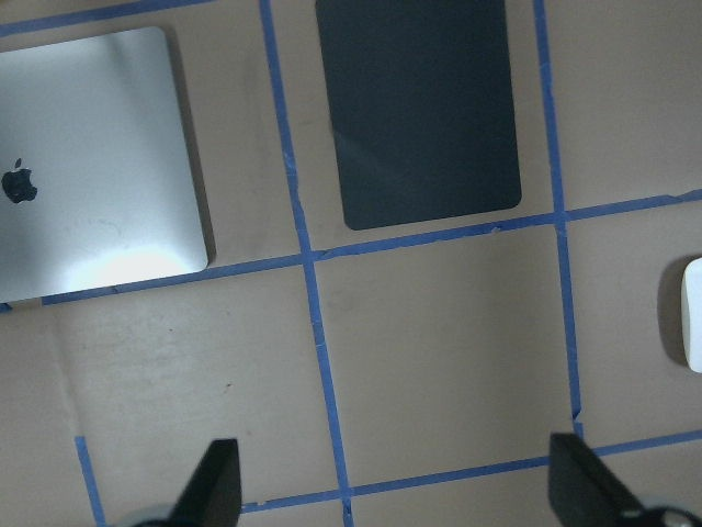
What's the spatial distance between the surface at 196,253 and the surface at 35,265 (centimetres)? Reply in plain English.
distance from the surface at 196,253 to the surface at 35,265 is roughly 14.6 cm
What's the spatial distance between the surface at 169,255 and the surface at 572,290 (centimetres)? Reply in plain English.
distance from the surface at 169,255 to the surface at 572,290 is roughly 37.6 cm
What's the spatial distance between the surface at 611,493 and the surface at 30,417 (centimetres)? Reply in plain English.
distance from the surface at 611,493 to the surface at 30,417 is roughly 53.6 cm
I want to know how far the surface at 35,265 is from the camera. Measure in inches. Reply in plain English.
Seen from the camera, the surface at 35,265 lies at a depth of 18.1 in.
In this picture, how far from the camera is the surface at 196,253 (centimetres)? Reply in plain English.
From the viewpoint of this photo, the surface at 196,253 is 46.1 cm away.
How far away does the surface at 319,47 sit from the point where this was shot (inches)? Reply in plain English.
From the viewpoint of this photo, the surface at 319,47 is 17.5 in away.
